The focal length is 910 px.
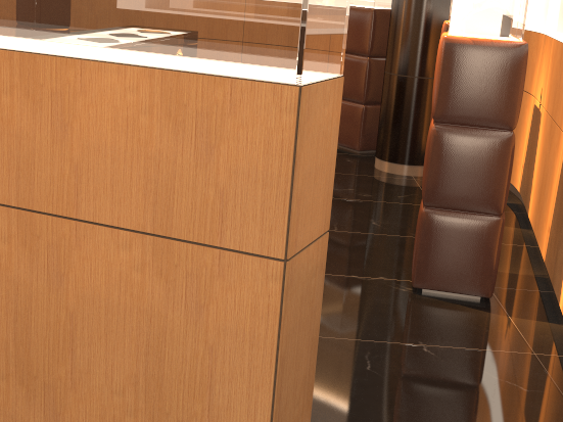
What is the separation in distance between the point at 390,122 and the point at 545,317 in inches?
147

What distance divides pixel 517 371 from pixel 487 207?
1.09 metres

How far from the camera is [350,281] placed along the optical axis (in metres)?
5.45

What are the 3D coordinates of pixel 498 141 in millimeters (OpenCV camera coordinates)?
(1197, -385, 5036)

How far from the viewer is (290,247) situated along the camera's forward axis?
8.76ft

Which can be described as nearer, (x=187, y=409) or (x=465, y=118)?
(x=187, y=409)

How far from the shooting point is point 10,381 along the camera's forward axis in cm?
313

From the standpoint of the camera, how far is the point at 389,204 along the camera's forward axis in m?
7.42

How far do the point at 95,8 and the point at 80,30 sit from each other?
0.09 m

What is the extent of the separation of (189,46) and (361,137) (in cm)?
686

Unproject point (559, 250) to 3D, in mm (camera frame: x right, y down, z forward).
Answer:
(1596, 228, 5258)

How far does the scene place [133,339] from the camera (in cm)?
291

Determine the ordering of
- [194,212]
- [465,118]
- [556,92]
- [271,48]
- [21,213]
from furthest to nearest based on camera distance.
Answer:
[556,92]
[465,118]
[21,213]
[194,212]
[271,48]

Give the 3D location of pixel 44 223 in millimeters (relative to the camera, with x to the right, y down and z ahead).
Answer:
(-774, 40, 2943)

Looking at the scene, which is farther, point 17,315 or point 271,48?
point 17,315

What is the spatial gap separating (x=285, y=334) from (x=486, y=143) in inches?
105

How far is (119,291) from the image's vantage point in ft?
9.49

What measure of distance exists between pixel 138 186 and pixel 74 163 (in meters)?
0.24

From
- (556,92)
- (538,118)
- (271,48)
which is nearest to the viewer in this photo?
(271,48)

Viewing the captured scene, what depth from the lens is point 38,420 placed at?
3.12 meters

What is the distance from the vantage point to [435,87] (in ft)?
16.6

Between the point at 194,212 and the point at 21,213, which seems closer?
the point at 194,212

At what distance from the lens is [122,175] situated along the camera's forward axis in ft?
9.19
